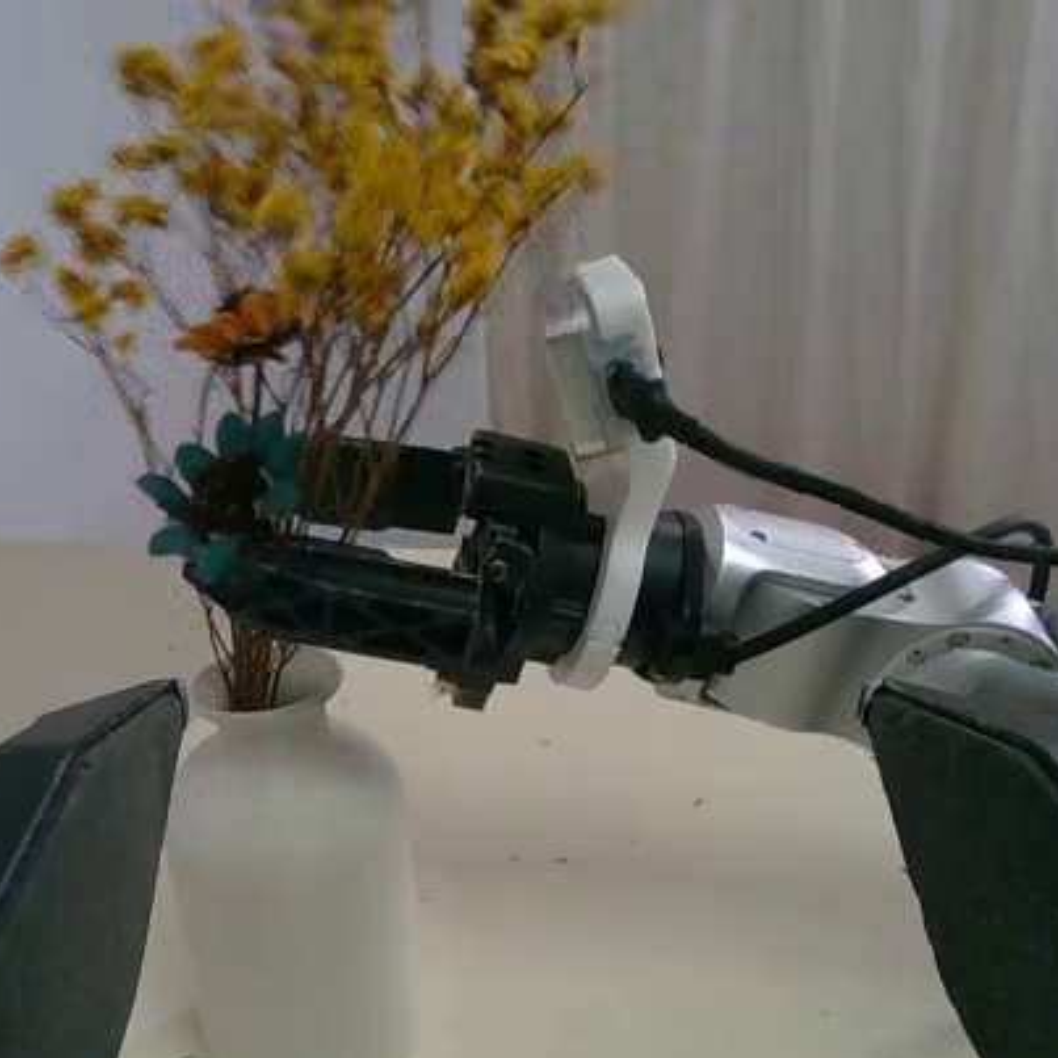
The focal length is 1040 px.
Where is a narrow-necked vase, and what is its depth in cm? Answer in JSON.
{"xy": [297, 893], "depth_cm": 29.3}
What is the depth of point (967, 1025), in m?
0.09
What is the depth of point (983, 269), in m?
0.94
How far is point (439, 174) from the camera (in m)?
0.24
